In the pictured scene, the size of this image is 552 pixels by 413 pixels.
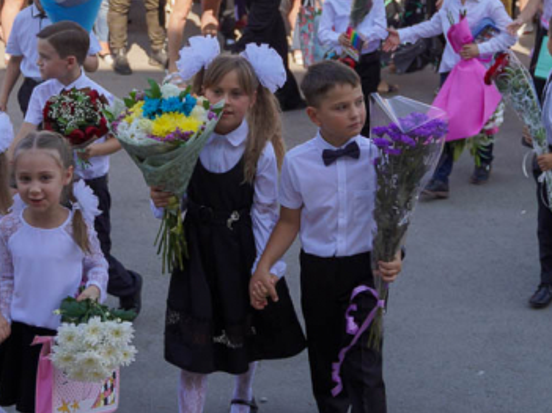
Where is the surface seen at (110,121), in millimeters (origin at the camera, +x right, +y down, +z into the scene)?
(-700, -361, 5191)

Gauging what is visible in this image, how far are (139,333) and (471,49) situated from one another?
2995mm

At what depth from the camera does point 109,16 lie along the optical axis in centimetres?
1131

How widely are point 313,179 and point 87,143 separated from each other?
134 cm

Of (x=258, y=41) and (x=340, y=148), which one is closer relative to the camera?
(x=340, y=148)

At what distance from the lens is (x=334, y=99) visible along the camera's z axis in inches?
185

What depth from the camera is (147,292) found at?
6.86 metres

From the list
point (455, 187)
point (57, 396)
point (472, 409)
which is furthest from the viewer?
point (455, 187)

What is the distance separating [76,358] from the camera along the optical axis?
167 inches

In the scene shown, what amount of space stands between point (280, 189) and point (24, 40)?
8.89ft

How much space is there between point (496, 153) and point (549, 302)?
8.96 feet

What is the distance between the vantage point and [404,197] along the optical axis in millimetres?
4604

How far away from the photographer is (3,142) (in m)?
4.69

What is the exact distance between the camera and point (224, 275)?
4.98 m

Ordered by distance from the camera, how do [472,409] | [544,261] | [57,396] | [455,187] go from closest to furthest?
[57,396]
[472,409]
[544,261]
[455,187]

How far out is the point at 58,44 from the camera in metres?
5.87

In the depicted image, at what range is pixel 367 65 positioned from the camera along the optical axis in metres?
8.53

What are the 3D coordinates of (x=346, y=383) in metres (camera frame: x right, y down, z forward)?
(0.27, 0.69, 4.89)

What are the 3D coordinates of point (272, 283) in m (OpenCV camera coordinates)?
(-0.01, 0.30, 4.89)

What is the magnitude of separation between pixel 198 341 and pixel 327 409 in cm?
69

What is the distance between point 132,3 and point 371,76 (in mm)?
6145

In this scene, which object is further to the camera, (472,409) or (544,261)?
(544,261)

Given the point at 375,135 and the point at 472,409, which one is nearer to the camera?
the point at 375,135
